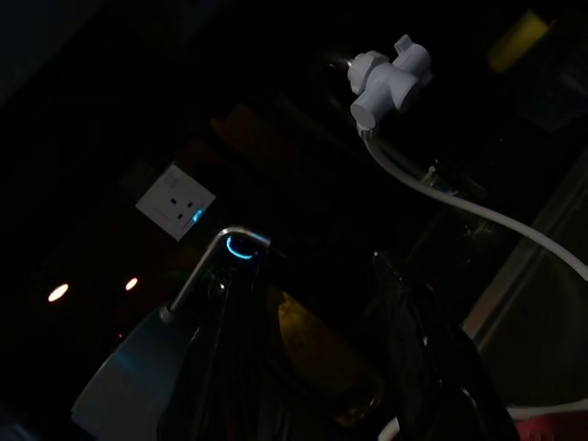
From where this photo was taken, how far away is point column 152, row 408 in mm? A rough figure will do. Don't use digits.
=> two hundred ninety millimetres
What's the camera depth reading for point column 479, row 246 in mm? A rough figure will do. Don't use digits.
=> four hundred seventy-two millimetres
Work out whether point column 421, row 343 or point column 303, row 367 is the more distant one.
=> point column 303, row 367
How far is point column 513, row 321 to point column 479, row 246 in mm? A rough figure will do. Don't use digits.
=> one hundred eight millimetres
